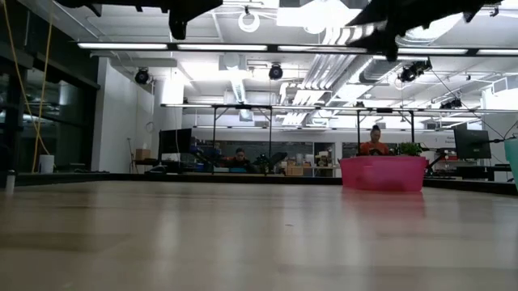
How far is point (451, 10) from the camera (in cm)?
46.5
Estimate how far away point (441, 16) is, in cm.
47.6
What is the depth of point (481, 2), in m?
0.450
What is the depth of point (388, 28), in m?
0.518
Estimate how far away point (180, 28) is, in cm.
49.3
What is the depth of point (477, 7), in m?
0.446
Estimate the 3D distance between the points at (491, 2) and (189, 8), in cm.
53.0
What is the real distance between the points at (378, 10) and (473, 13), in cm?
15.3
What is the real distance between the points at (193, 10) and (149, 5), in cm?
7.1
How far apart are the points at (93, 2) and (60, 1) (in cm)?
6.5
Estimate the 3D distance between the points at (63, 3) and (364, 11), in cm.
52.3
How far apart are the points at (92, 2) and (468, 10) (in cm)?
62.7
